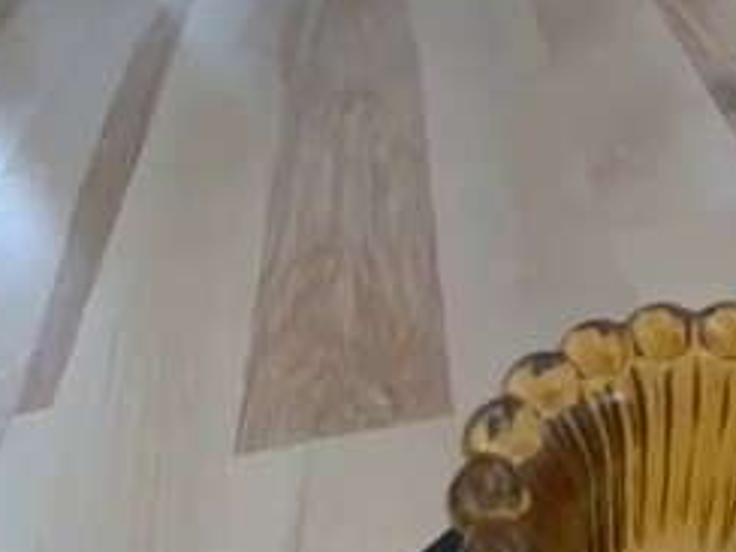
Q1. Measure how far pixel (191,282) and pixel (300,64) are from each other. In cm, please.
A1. 12.7 cm

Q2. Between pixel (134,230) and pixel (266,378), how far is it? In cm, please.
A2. 8.4 cm

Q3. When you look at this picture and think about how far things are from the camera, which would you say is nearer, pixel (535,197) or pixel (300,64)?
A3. pixel (535,197)

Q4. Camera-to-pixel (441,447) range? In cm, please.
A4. 19.5 cm

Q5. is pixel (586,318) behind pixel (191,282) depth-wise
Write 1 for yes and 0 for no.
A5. 0

